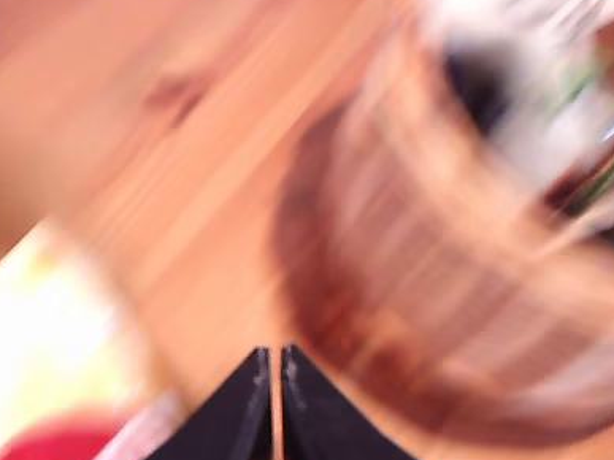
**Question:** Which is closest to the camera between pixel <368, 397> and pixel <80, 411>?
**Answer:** Closer: pixel <80, 411>

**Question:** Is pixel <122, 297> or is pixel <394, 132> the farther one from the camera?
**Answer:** The farther one is pixel <122, 297>.

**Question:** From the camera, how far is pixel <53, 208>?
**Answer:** The camera is 33.3 centimetres from pixel <53, 208>.

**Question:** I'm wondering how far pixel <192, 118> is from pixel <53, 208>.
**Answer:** Roughly 8.5 centimetres.

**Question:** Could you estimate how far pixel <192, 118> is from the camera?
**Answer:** 36.8 centimetres.

